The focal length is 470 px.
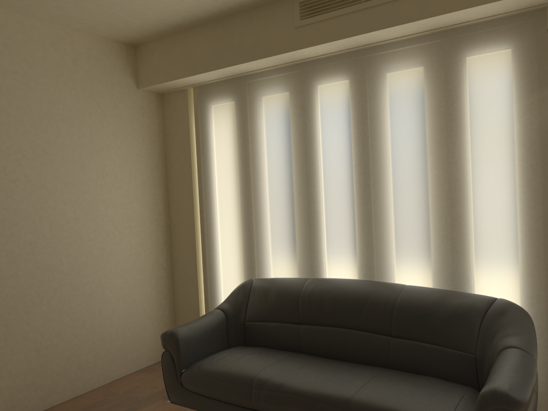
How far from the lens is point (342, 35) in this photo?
10.7 ft

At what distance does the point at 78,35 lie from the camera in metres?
3.95

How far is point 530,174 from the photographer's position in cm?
291

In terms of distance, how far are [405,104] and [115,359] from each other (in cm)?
322

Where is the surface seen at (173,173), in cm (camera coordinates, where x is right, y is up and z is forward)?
(-99, 31, 466)

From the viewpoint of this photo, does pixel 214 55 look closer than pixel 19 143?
No

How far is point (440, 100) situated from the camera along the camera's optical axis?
318cm

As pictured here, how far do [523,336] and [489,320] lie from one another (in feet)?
0.62

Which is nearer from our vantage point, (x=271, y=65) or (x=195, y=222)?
(x=271, y=65)

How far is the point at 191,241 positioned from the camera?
4571 millimetres

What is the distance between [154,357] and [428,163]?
3.09 metres

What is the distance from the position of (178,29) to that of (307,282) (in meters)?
2.38

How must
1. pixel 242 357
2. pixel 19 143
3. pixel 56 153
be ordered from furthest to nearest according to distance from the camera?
pixel 56 153 → pixel 19 143 → pixel 242 357

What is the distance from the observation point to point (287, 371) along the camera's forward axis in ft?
9.64

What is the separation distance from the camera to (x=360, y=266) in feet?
11.7

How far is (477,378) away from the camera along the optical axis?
107 inches

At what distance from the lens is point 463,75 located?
10.2 feet

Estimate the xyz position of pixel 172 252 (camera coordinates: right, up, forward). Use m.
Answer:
(-1.01, -0.47, 4.73)

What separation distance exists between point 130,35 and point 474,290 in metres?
3.42

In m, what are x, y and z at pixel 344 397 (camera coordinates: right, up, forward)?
(0.38, -1.04, 2.58)

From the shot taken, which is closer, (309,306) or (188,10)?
(309,306)

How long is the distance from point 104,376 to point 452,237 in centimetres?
307

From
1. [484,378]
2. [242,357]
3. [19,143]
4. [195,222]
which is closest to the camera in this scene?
[484,378]
